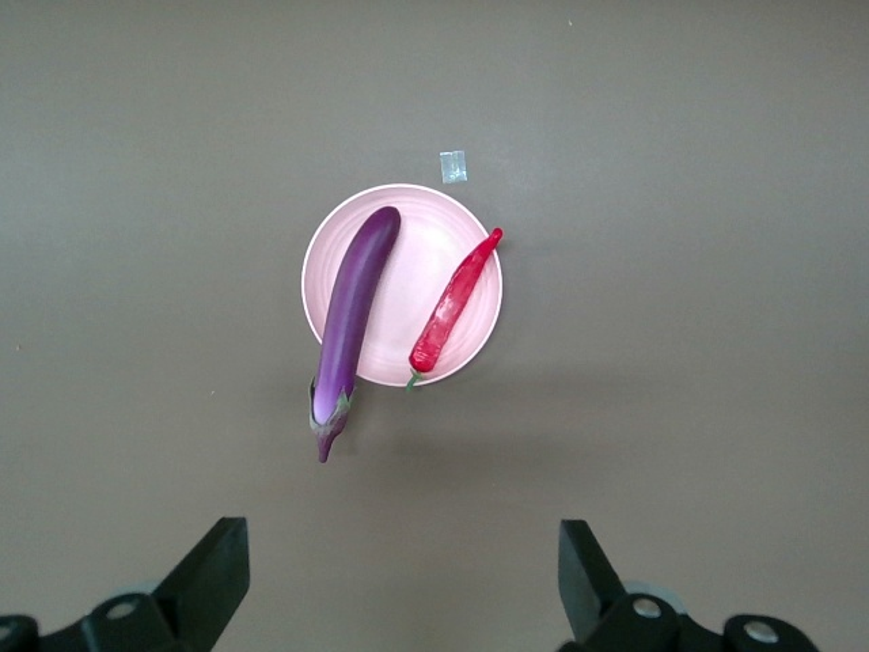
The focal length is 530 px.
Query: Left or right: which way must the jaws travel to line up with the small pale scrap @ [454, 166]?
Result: Looks like right.
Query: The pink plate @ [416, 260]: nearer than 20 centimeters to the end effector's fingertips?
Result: no
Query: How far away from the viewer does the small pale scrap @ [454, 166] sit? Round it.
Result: Estimated at 51 centimeters.
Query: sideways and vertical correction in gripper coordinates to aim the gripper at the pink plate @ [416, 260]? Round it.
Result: Move the gripper 1 centimeter left and 10 centimeters up.
